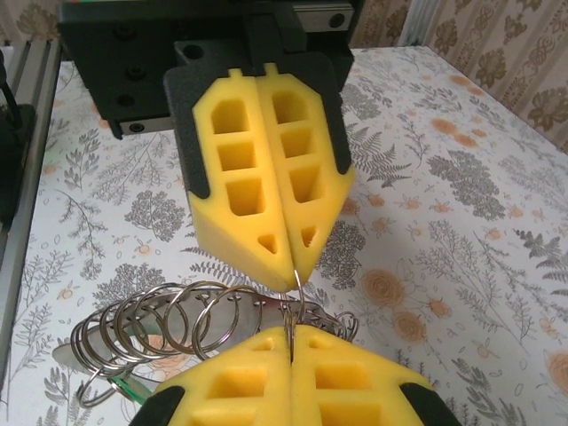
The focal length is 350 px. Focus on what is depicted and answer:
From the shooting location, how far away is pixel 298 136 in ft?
0.354

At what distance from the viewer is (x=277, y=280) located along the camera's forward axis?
102 mm

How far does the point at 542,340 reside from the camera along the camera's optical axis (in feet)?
1.015

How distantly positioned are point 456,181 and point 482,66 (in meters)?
0.364

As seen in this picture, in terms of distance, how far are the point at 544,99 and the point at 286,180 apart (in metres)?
0.656

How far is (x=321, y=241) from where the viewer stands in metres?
0.104

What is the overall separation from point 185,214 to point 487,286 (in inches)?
12.45

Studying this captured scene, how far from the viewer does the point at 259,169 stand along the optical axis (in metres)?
0.101

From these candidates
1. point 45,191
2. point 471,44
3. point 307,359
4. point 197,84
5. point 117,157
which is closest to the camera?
point 307,359

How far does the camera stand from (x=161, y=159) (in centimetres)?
41.8

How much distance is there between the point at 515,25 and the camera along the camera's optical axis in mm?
594

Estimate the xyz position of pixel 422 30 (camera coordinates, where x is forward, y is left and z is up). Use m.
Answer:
(0.780, -0.310, 0.414)

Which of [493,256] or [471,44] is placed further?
[471,44]

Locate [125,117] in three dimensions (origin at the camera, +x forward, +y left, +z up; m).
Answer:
(0.133, 0.062, 0.037)

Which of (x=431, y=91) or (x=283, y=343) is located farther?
(x=431, y=91)

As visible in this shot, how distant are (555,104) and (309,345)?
672 mm

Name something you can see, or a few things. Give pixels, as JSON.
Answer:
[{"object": "ring", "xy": [299, 297]}]

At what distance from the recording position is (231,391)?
0.239 feet
